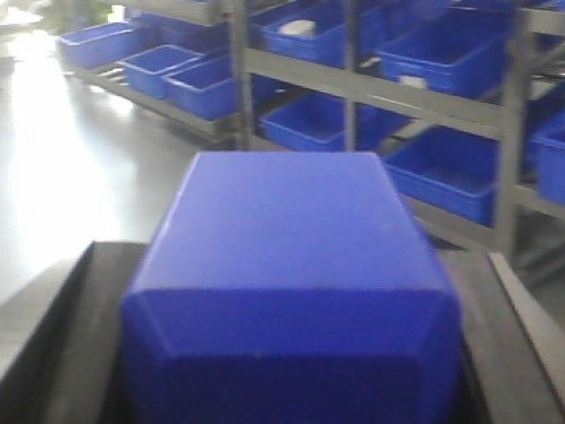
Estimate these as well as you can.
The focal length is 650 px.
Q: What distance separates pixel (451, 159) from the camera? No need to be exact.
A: 2209 mm.
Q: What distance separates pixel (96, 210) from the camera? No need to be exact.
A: 2812 mm.
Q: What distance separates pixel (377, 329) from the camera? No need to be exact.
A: 77 mm.
